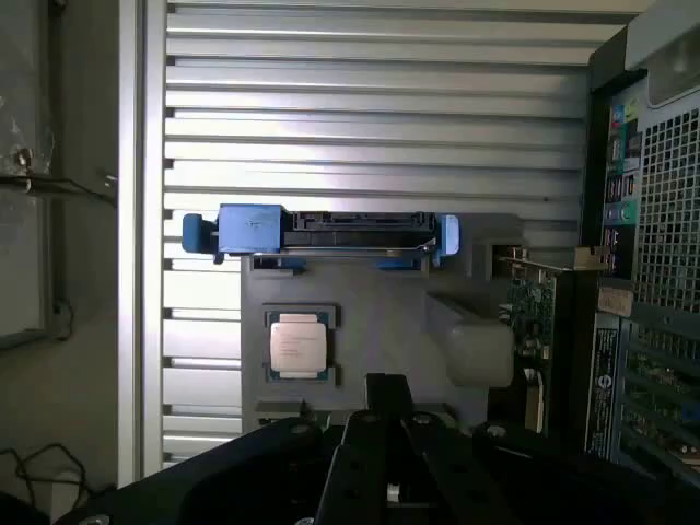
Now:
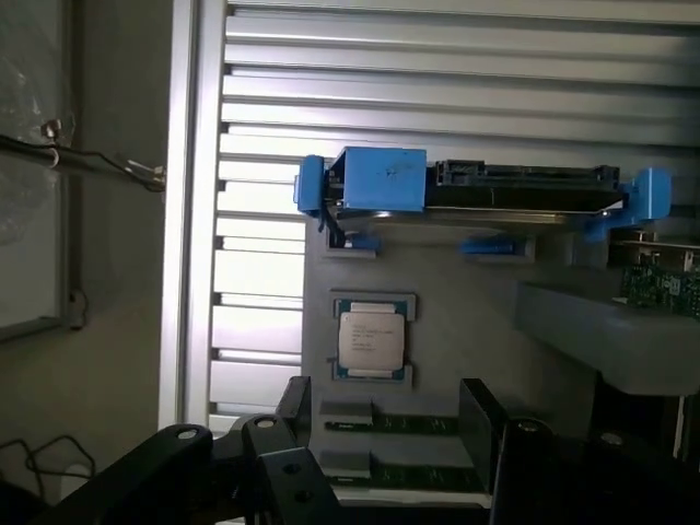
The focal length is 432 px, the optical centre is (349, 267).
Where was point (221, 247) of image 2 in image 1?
[170, 268]
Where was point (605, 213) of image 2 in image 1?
[425, 248]
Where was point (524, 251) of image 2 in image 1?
[420, 267]
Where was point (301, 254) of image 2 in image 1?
[238, 272]
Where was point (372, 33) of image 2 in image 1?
[294, 78]
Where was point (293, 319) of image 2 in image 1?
[235, 329]
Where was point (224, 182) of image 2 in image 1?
[171, 211]
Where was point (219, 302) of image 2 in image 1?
[170, 316]
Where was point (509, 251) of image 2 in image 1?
[410, 266]
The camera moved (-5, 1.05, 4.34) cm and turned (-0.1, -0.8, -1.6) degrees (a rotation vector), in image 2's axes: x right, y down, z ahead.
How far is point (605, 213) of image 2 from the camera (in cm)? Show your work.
In image 1: (425, 248)
Lens distortion: small
Corrected for the turn = (425, 248) rotated by (0.1, 0.8, 1.6) degrees = (432, 249)
Shift in x = 432 − 605 = -173 px
Pixels from centre = 432 − 349 = 83 px
Depth = (focal length × move right − pixels from centre × move ahead) ÷ shift = (432 × (-5) − 83 × 4.34) ÷ (-173) = (-2160 − 360.22) ÷ (-173) = -2520.22 ÷ (-173) = 14.6 cm
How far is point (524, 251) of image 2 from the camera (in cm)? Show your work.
In image 1: (420, 267)
Lens distortion: small
Corrected for the turn = (420, 267) rotated by (0.1, 0.8, 1.6) degrees = (426, 268)
Shift in x = 426 − 524 = -98 px
Pixels from centre = 426 − 349 = 77 px
Depth = (focal length × move right − pixels from centre × move ahead) ÷ shift = (432 × (-5) − 77 × 4.34) ÷ (-98) = (-2160 − 334.18) ÷ (-98) = -2494.18 ÷ (-98) = 25.5 cm
